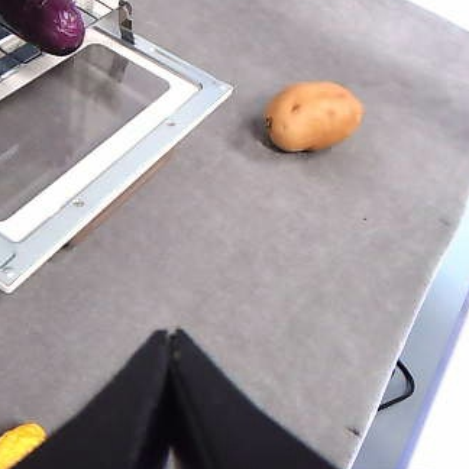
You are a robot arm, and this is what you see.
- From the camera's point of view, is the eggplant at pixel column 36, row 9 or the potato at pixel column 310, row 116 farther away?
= potato
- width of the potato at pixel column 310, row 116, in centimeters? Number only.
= 6.1
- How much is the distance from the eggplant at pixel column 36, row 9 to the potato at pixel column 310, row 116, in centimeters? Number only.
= 24.9
